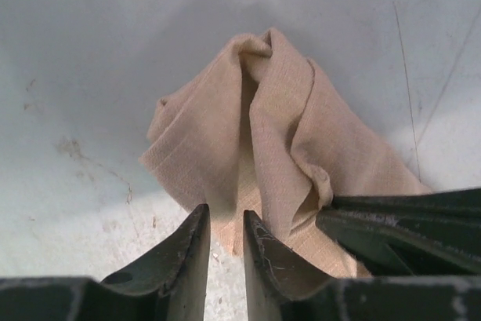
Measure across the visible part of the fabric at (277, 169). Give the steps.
True span ≈ 8.4 cm
Edge pixels: (212, 228), (347, 107)
Apparent span = √((347 - 212)² + (228 - 107)²) = 181 px
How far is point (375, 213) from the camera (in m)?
0.121
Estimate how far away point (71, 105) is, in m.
0.144
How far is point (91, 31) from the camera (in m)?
0.137
